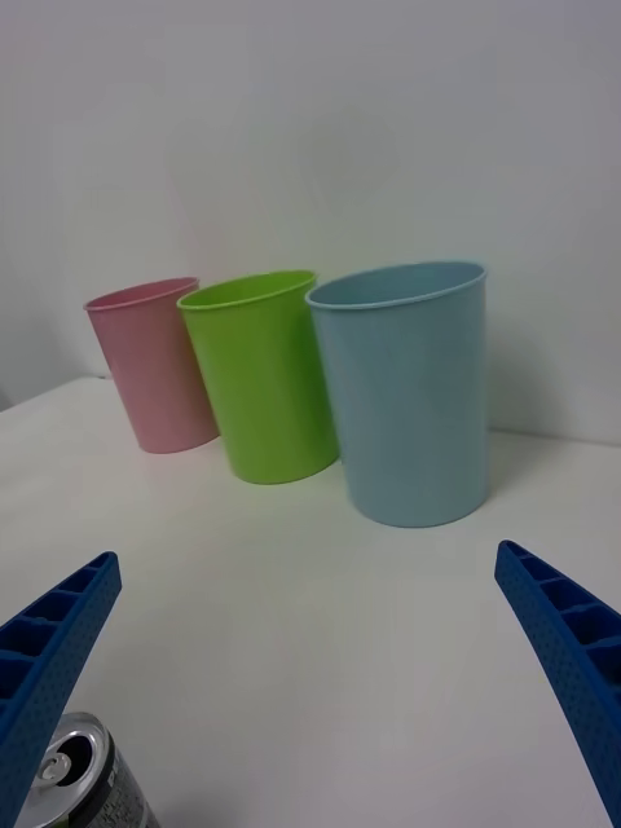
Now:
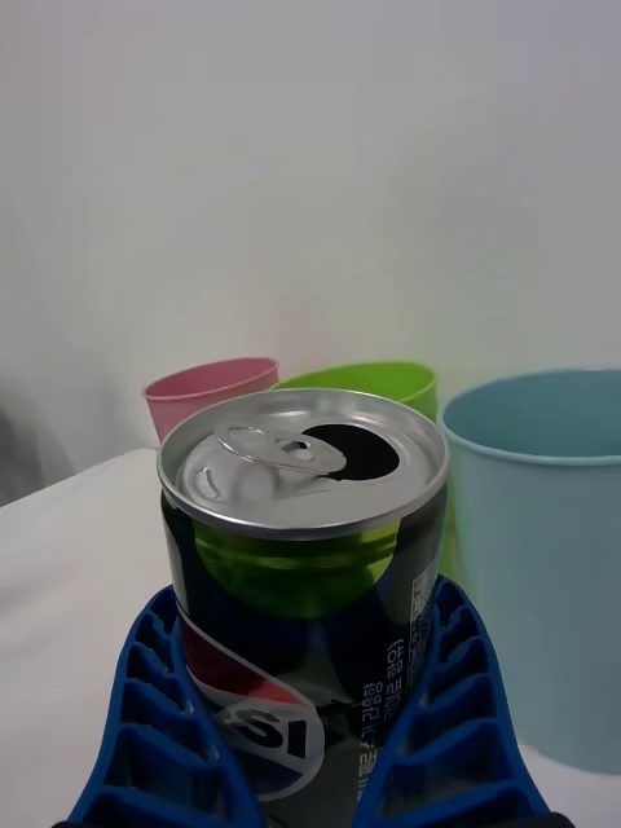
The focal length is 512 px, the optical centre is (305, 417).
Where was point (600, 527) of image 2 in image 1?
[403, 350]
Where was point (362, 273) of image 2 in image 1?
[264, 197]
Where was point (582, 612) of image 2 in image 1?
[400, 413]
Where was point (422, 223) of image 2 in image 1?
[307, 153]
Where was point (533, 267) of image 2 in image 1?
[389, 187]
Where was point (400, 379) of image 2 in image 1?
[295, 282]
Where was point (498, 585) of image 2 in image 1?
[350, 406]
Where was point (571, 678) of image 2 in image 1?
[398, 463]
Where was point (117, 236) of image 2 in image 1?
[44, 170]
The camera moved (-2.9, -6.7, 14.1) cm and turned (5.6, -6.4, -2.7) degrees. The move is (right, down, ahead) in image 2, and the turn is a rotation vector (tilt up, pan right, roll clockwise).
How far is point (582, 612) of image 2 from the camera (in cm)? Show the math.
In image 1: (400, 413)
Lens distortion: small
Corrected for the turn = (400, 413) rotated by (-5.6, 6.4, 2.7) degrees = (460, 470)
Parallax in y = 470 - 612 = -142 px
Pixels from centre = 470 - 417 = 53 px
Depth = (focal length × move down - pixels from centre × move ahead) / parallax = (512 × (-6.7) - 53 × 14.1) / (-142) = (-3430.4 - 747.3) / (-142) = -4177.7 / (-142) = 29.4 cm
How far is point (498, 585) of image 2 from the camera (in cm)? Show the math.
In image 1: (350, 406)
Lens distortion: small
Corrected for the turn = (350, 406) rotated by (-5.6, 6.4, 2.7) degrees = (408, 460)
Parallax in y = 460 - 585 = -125 px
Pixels from centre = 460 - 417 = 43 px
Depth = (focal length × move down - pixels from centre × move ahead) / parallax = (512 × (-6.7) - 43 × 14.1) / (-125) = (-3430.4 - 606.3) / (-125) = -4036.7 / (-125) = 32.3 cm
